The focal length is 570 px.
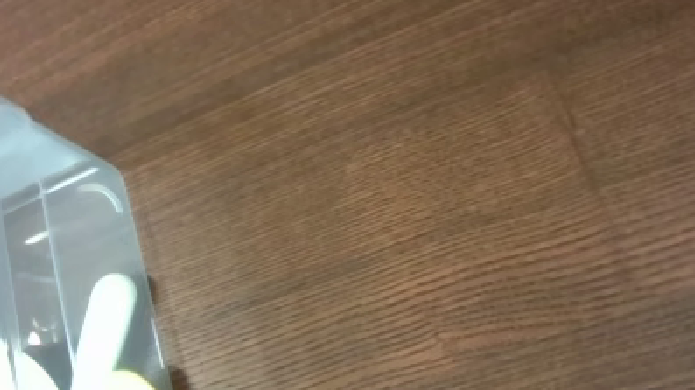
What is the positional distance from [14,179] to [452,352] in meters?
0.223

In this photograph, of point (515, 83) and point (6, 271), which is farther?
point (515, 83)

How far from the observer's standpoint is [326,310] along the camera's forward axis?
0.778 ft

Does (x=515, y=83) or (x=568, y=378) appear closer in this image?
(x=568, y=378)

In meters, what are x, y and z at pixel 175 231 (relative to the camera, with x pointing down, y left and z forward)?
(0.018, 0.081, 0.267)

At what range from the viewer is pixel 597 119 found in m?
0.228

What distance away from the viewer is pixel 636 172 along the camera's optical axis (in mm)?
219

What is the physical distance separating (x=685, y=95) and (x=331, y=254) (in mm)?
153

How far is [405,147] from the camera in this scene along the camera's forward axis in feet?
0.812

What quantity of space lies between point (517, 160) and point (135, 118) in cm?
18.9

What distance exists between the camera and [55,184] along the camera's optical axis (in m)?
0.288

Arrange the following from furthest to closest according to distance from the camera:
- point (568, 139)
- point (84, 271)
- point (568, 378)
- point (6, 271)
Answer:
point (84, 271) → point (568, 139) → point (568, 378) → point (6, 271)

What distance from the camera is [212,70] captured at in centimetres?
28.6

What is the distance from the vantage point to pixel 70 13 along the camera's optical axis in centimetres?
32.5

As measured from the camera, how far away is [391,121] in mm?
253

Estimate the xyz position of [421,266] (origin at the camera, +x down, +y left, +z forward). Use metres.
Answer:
(0.030, -0.030, 0.232)

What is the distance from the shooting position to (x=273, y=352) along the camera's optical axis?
0.782 feet

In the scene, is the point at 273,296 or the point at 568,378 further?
the point at 273,296

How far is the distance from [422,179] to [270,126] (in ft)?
0.254

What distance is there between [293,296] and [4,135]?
0.463ft

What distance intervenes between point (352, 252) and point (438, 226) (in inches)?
1.48

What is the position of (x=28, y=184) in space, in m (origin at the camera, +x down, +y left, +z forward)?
(-0.005, 0.161, 0.283)

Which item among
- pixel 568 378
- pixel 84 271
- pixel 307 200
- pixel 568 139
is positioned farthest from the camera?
pixel 84 271
